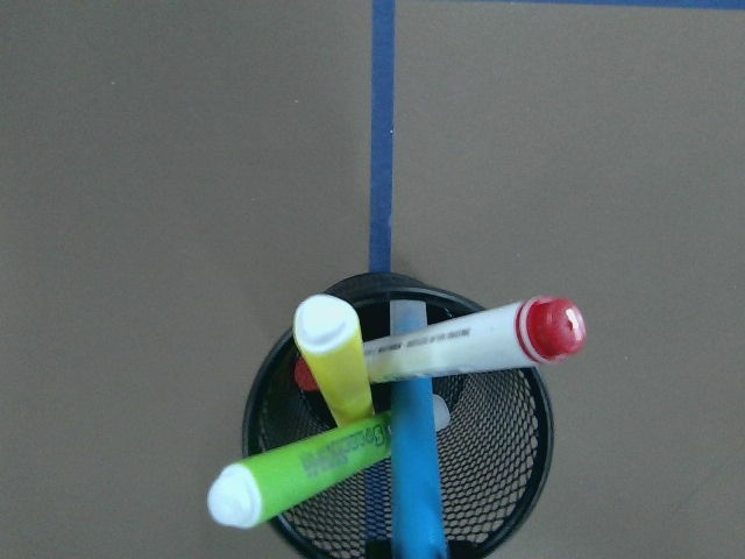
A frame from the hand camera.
Determine the physical width of the light green pen at (305, 466). Answer in mm. Number only.
14
How far apart, point to point, are the yellow pen at (332, 355) and the cup at (525, 466)? Answer in mm. Number only.
86
I need to know which is nearer the camera, the blue pen at (412, 479) or the yellow pen at (332, 355).
yellow pen
